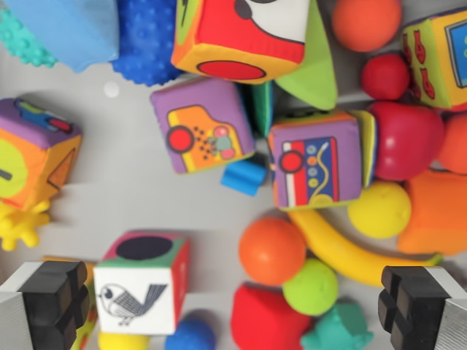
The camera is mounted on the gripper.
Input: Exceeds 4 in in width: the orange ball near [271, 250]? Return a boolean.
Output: False
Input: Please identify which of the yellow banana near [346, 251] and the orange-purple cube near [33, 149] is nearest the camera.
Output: orange-purple cube
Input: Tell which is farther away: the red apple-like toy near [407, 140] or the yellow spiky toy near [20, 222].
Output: yellow spiky toy
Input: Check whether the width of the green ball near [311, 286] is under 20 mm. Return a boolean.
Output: False
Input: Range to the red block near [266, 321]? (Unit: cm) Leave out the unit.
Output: 41.8
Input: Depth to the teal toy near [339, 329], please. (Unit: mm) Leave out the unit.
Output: 414
